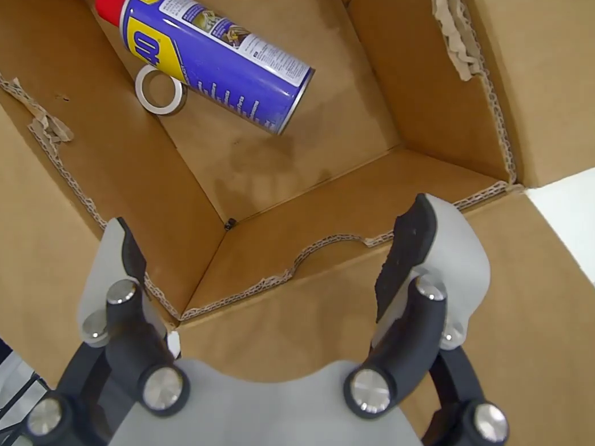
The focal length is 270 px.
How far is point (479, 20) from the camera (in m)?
0.11
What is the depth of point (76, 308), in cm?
19.2
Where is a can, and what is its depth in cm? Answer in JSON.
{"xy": [213, 53], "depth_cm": 21.2}
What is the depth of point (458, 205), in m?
0.15
